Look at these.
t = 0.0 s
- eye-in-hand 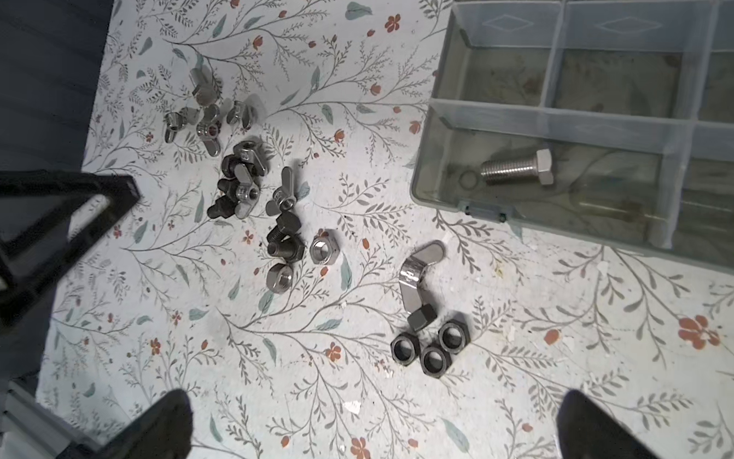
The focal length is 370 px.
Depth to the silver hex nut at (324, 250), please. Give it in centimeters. 34.4 cm
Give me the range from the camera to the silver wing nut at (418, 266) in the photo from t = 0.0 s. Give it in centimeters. 28.9 cm
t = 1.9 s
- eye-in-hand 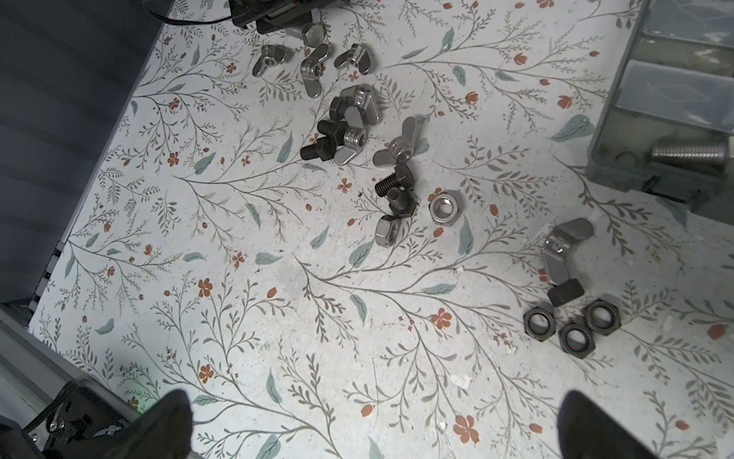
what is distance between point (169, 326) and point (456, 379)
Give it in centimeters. 29.6 cm
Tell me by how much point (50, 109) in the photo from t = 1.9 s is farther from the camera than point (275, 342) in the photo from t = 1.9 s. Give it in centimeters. 14.8 cm
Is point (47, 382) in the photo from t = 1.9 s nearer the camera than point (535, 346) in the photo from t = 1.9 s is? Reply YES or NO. NO
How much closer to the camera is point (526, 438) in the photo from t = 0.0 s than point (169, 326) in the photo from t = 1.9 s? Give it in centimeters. 14.0 cm
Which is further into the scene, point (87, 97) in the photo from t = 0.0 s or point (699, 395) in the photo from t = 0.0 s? point (87, 97) in the photo from t = 0.0 s
